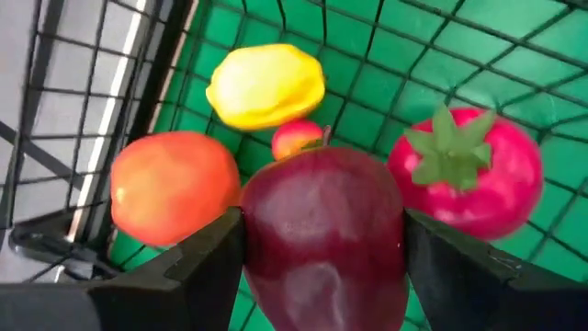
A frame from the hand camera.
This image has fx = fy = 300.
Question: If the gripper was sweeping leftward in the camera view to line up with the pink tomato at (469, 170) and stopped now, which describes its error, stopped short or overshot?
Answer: overshot

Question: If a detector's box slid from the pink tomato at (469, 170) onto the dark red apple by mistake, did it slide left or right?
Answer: left

